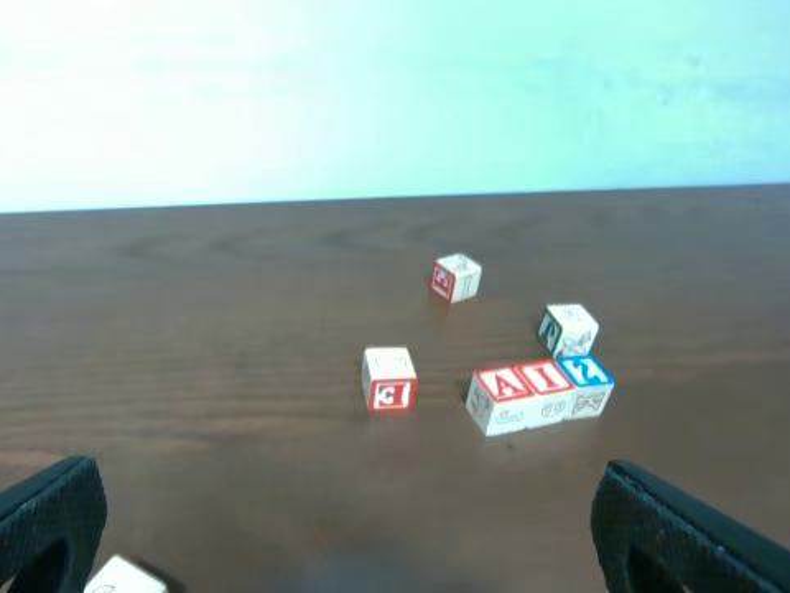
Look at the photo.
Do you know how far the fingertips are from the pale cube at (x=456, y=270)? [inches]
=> 14.7
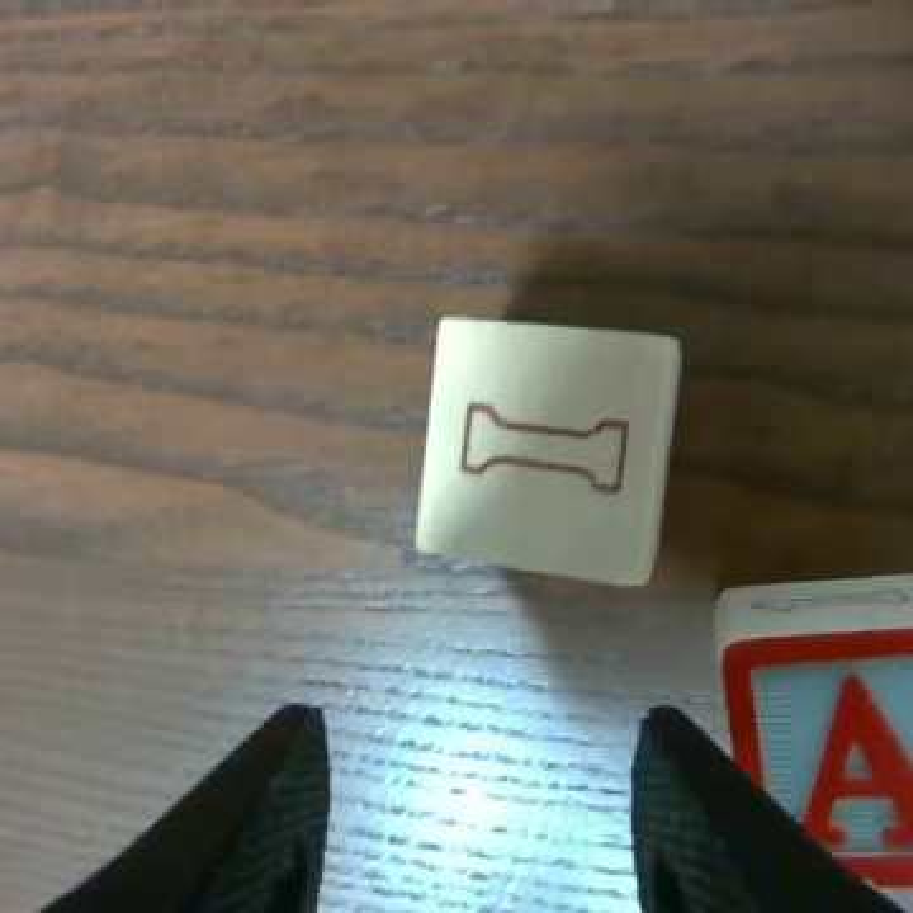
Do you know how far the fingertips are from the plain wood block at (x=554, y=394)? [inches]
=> 1.7
